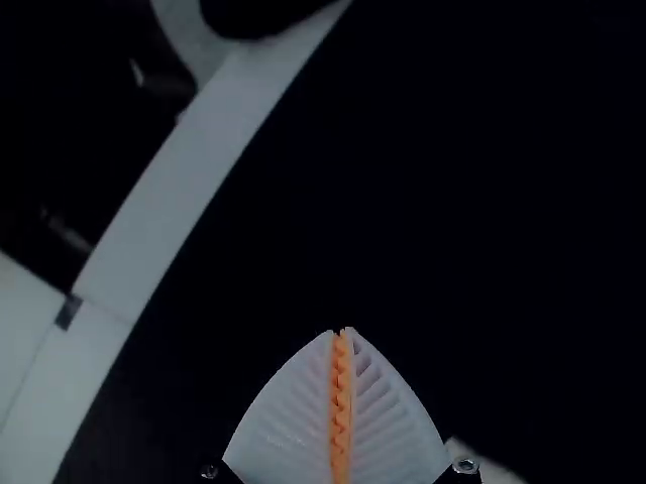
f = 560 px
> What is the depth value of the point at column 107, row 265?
25.9 in
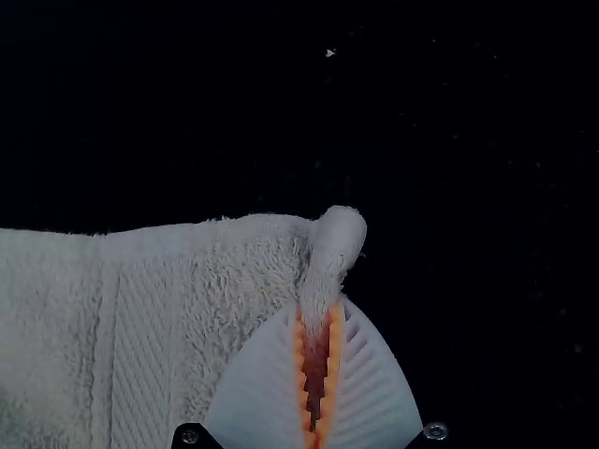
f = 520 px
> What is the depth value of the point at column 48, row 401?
5.0 in
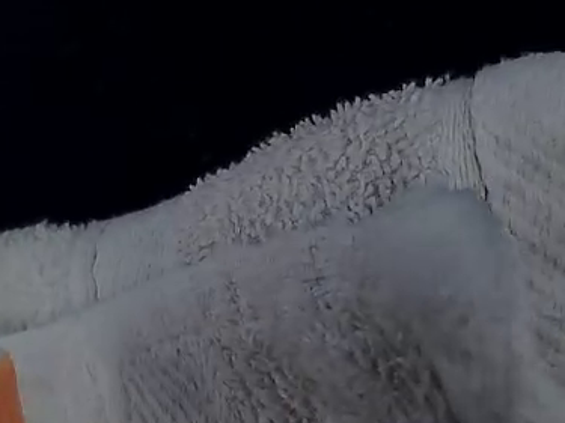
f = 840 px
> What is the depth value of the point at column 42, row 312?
5.8 in
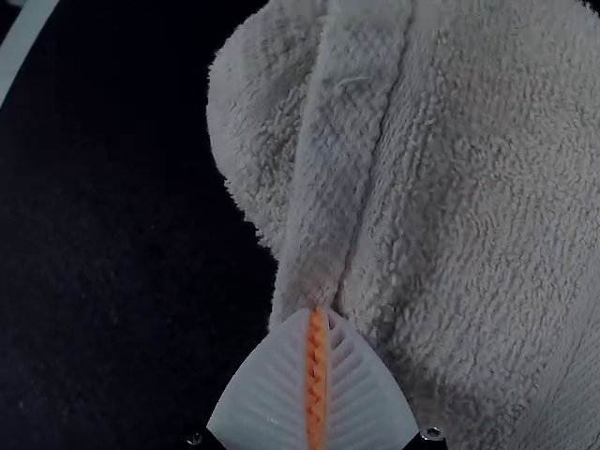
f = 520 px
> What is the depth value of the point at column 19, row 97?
13.5 in
